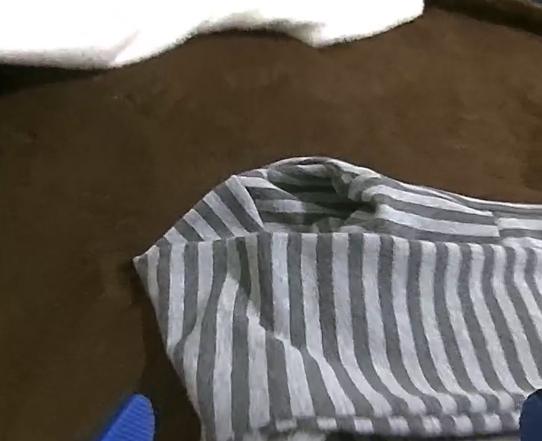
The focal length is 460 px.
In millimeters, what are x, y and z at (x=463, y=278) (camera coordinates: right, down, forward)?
(125, 37, 275)

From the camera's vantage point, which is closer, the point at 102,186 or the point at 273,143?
the point at 102,186

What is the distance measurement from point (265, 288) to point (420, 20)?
0.486 meters

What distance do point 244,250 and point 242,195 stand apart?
50 millimetres

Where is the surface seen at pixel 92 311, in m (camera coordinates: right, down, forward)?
(-0.120, 0.058, 0.284)

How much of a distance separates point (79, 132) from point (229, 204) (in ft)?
0.562

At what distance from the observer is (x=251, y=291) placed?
27.3 cm

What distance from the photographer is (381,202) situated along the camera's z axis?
11.00 inches

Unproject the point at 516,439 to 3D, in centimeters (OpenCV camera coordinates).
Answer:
(14.1, 12.6, 21.5)

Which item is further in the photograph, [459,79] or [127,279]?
[459,79]

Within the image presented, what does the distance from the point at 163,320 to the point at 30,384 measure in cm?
10.0

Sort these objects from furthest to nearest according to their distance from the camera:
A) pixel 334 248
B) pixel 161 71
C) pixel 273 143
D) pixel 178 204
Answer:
pixel 161 71
pixel 273 143
pixel 178 204
pixel 334 248

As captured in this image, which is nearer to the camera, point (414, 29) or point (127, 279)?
point (127, 279)

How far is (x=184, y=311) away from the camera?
0.892ft

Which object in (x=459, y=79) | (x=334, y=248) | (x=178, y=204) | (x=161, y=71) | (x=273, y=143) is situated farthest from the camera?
(x=459, y=79)

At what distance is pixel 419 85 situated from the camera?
1.548ft

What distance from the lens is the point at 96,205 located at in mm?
335

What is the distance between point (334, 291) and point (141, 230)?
0.150m

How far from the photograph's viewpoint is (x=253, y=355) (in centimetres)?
22.9

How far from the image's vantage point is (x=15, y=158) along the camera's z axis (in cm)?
35.7

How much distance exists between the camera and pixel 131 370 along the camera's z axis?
0.861 ft

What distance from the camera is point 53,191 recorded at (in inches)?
13.34

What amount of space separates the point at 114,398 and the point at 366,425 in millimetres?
152
